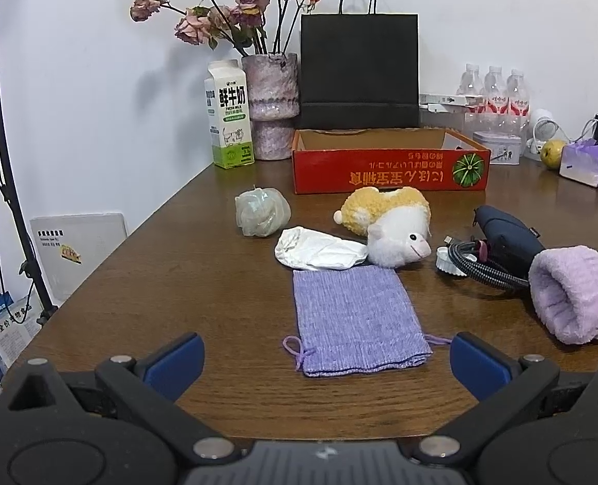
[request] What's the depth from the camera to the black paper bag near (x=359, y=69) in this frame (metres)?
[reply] The camera is 0.756 metres from the black paper bag near (x=359, y=69).
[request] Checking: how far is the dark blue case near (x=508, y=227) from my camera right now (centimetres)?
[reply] 34.9 centimetres from the camera.
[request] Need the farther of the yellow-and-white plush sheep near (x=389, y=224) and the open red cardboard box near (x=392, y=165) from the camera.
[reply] The open red cardboard box, I'd say.
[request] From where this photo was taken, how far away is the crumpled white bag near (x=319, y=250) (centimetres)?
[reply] The crumpled white bag near (x=319, y=250) sits about 40.6 centimetres away.
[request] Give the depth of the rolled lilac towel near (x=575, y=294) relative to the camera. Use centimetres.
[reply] Its depth is about 23.4 centimetres.
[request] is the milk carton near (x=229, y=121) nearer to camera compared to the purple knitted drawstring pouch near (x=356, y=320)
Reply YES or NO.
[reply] NO
